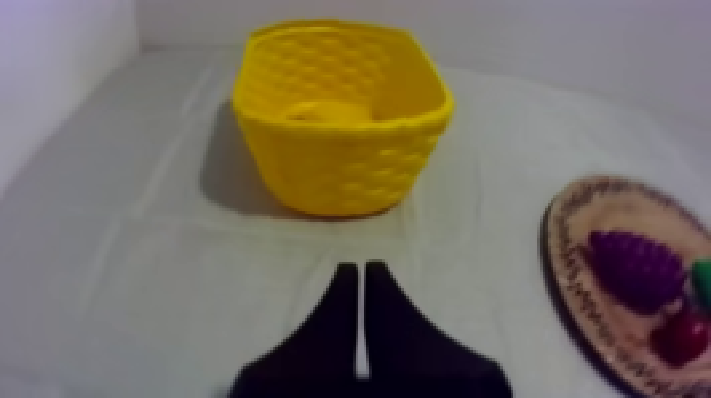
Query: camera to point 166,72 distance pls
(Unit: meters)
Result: 0.611 metres
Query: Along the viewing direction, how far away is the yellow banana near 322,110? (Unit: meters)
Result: 0.512 metres
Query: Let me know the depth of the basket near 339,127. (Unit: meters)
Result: 0.296 metres
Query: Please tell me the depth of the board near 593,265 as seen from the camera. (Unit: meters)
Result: 0.359 metres
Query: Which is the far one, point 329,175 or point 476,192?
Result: point 476,192
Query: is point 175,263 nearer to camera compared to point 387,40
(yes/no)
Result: yes
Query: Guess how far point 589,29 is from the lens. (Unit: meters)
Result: 0.611 metres
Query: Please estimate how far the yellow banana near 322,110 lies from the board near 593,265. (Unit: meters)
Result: 0.368 metres
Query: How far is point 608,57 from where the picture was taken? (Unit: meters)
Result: 0.640 metres
